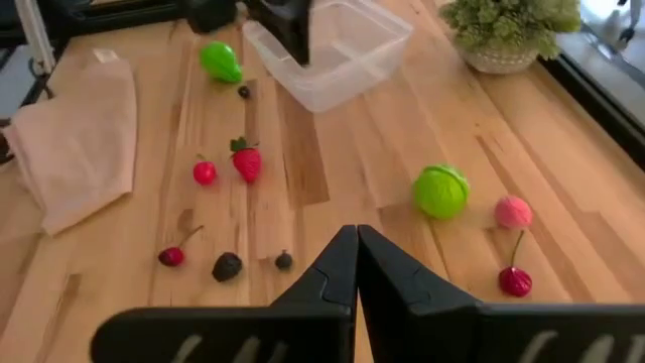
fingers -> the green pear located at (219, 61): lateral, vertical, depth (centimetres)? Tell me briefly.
16.0 cm to the left, 5.6 cm up and 38.1 cm forward in the gripper frame.

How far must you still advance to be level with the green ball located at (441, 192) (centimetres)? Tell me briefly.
The green ball located at (441, 192) is 17.9 cm ahead.

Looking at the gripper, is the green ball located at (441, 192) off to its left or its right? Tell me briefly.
It's right for the green ball located at (441, 192).

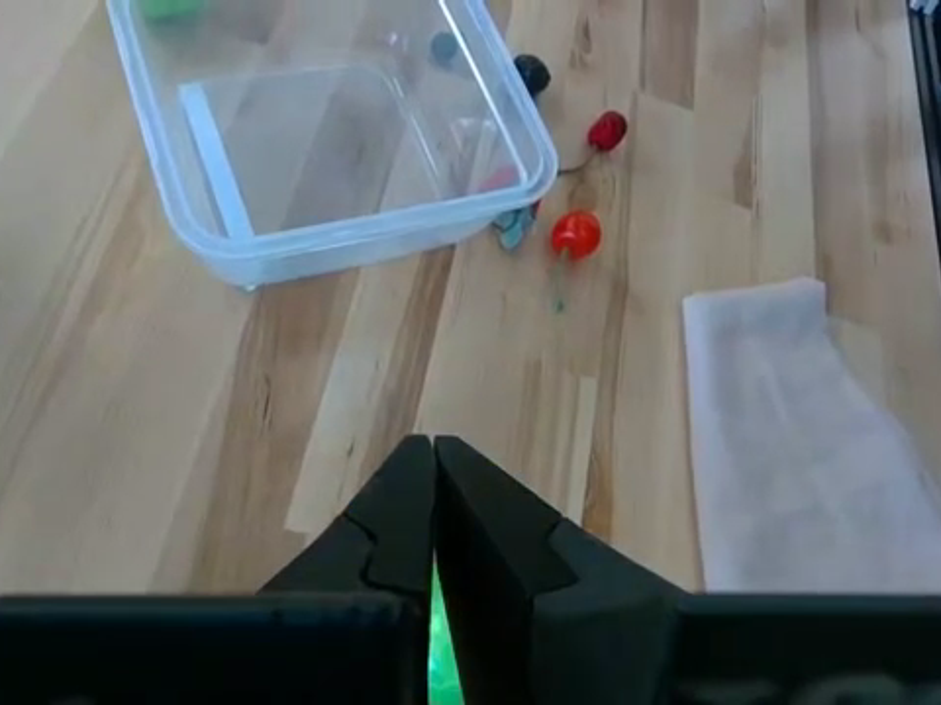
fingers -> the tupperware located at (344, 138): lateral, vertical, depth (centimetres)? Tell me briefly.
3.3 cm to the left, 5.0 cm up and 26.0 cm forward in the gripper frame.

